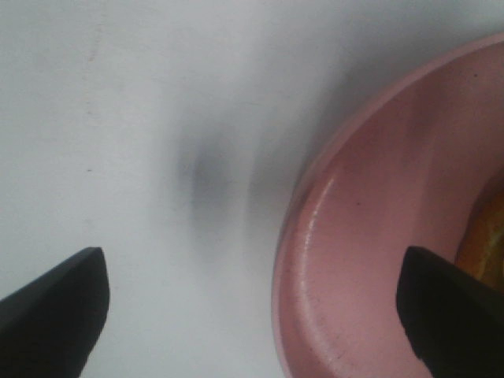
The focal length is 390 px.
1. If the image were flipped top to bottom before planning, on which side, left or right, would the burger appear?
right
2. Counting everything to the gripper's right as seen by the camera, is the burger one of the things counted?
yes
